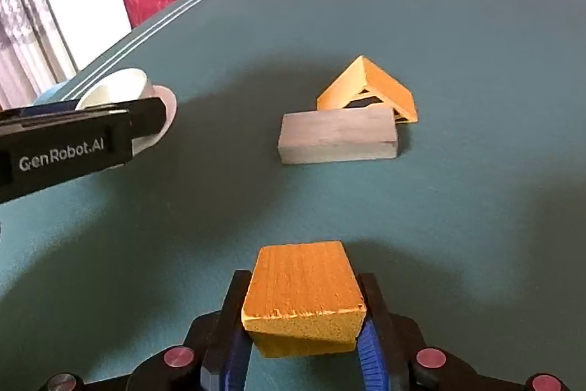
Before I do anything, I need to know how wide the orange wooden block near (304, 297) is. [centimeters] Roughly 3.0 cm.
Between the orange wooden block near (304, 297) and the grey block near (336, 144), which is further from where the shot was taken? The grey block.
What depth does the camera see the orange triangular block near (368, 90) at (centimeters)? Roughly 19.8 cm.
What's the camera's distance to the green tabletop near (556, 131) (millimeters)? Roughly 190 mm.
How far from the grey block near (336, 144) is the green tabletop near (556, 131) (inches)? Roughly 5.1 in.
